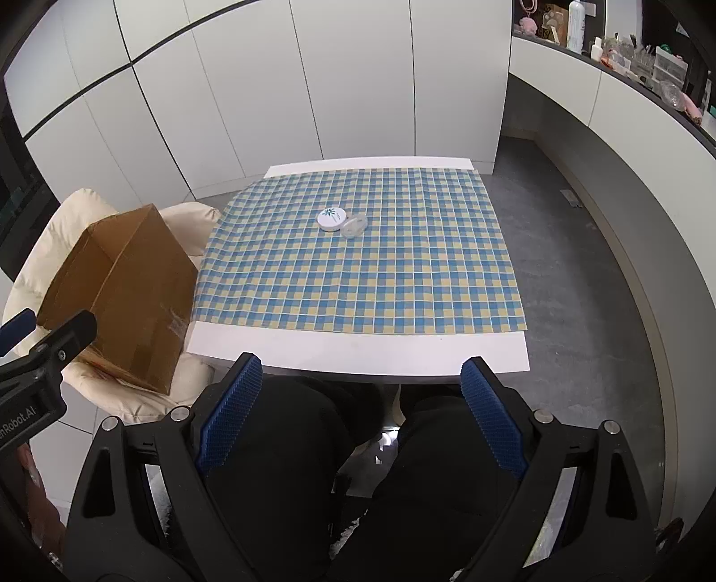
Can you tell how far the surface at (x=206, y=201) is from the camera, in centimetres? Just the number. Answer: 149.8
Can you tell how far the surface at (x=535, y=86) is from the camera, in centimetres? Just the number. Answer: 67.6
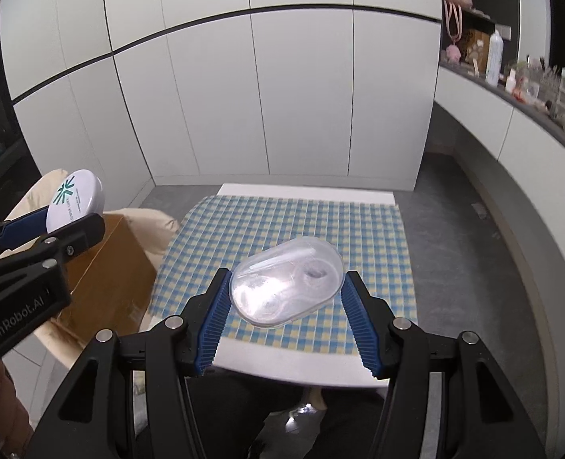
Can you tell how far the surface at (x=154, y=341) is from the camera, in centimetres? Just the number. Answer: 6.4
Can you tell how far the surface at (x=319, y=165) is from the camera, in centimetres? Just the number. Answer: 139.2
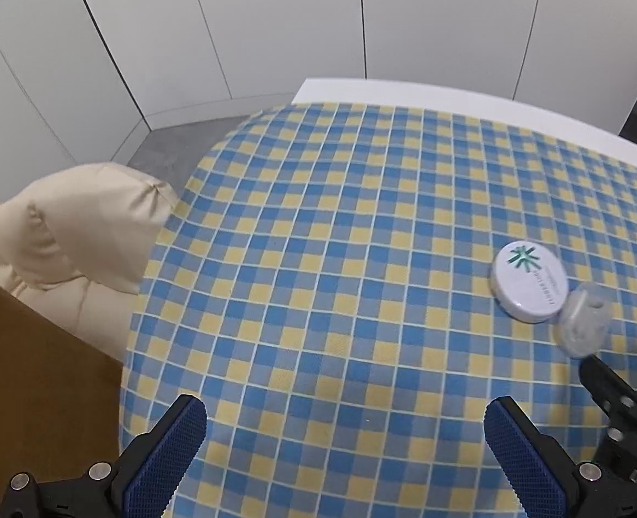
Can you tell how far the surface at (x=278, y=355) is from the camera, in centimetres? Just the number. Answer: 20.1
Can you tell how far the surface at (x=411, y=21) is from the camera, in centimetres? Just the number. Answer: 74.5
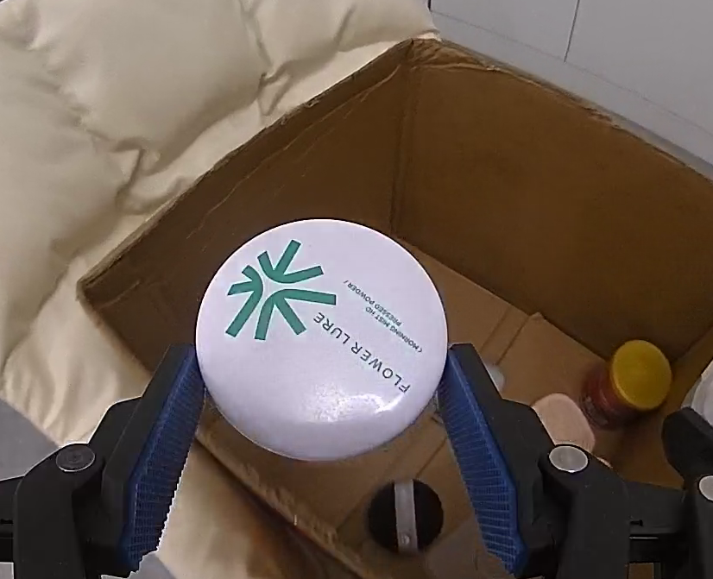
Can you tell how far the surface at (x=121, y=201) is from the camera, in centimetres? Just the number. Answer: 35.1
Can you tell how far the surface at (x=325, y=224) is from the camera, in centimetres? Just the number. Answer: 12.5
